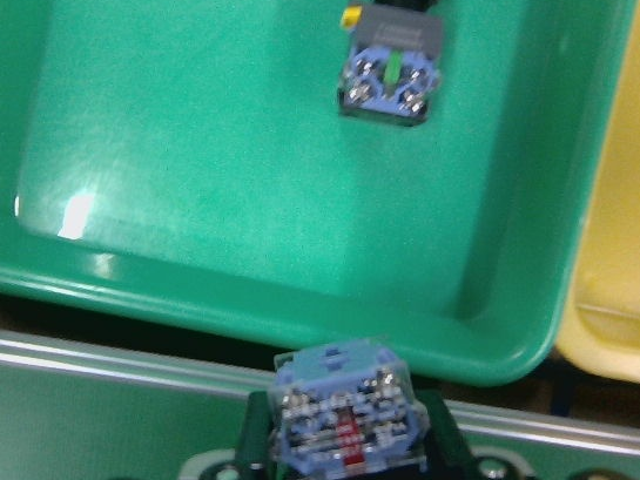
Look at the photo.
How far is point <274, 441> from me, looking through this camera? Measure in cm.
The distance from the camera to point <274, 441> is 13.3 cm.
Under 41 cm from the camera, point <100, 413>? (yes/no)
Yes.
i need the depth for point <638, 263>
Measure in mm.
The z-distance from the camera to point <638, 263> is 294 mm.
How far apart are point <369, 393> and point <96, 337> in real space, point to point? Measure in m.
Point <369, 393> and point <96, 337> are 0.170 m apart.
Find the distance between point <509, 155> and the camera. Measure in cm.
From the lens, point <509, 155> is about 27.3 cm away.
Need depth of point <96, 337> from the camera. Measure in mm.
Looking through the camera, point <96, 337> is about 257 mm away.
